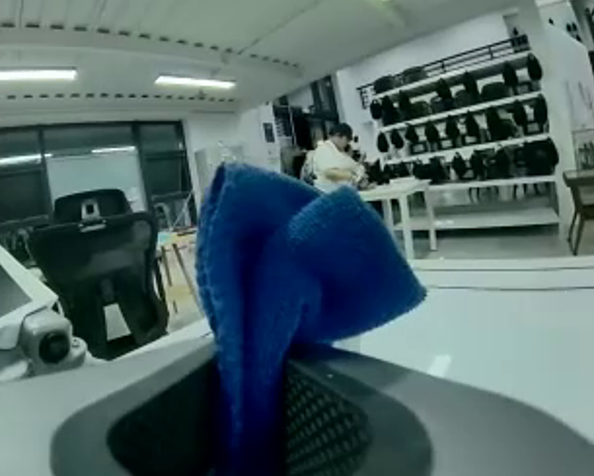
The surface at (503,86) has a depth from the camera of 2481 mm.
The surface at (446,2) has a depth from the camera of 2796 mm.
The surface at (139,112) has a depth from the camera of 4038 mm.
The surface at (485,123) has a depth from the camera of 2796 mm.
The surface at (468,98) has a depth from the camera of 2715 mm.
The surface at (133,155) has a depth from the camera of 4280 mm.
